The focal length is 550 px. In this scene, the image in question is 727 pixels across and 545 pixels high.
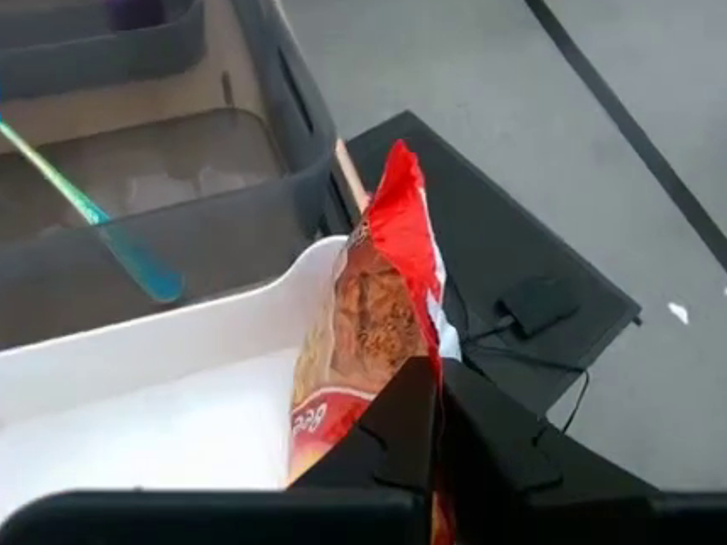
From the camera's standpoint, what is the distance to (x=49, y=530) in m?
0.04

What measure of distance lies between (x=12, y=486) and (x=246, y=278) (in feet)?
0.44

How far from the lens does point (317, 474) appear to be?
6.1 cm

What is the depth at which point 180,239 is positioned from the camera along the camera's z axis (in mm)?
243

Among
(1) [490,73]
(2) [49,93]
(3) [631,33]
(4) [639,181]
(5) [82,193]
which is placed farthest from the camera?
(3) [631,33]

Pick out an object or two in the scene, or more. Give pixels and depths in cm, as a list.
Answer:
- red snack bag (378, 298): 12.0 cm
- white bin (87, 434): 23.6 cm
- grey bin (2, 290): 22.6 cm

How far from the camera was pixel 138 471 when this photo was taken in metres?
0.23

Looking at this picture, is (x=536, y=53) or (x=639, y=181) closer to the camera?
(x=639, y=181)

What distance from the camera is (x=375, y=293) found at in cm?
12.1

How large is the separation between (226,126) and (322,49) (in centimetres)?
147.5

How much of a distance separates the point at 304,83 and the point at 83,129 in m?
0.16

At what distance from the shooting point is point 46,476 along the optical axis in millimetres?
227

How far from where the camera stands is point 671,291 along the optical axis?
1329 millimetres

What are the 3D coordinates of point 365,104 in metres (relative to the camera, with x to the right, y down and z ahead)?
(0.006, -0.484, 1.582)

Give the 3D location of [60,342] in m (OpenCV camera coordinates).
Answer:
(-0.109, 0.025, 0.198)

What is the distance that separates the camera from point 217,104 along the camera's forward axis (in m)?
0.35

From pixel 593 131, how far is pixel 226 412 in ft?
5.31

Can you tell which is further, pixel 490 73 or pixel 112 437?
pixel 490 73
